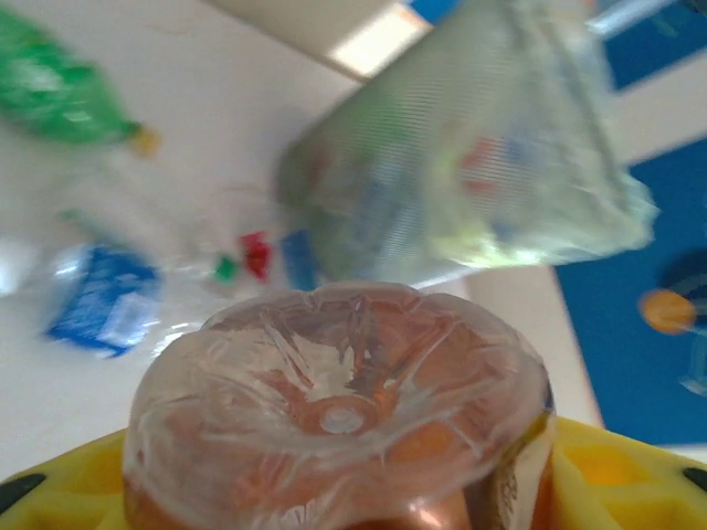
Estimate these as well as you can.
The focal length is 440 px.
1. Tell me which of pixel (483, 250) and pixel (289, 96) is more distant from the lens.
pixel (289, 96)
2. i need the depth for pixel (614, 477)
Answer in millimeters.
62 millimeters
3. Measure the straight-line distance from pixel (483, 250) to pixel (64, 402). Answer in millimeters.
319 millimeters
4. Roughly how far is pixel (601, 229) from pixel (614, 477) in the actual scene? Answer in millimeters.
295 millimeters
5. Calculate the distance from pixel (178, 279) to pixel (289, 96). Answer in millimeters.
328 millimeters
